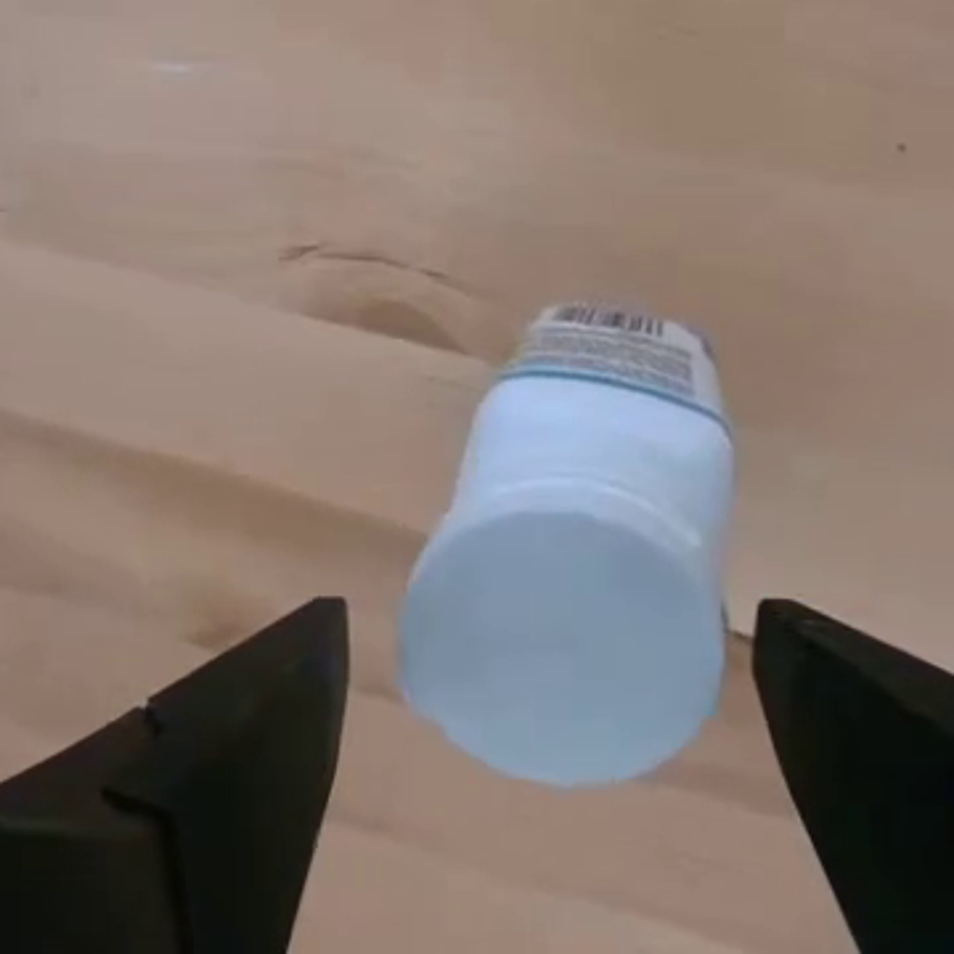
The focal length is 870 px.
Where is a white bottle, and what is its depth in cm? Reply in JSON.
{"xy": [560, 618], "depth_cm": 9.9}
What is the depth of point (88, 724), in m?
0.24
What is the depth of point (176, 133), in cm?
17.1
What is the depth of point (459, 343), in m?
0.17
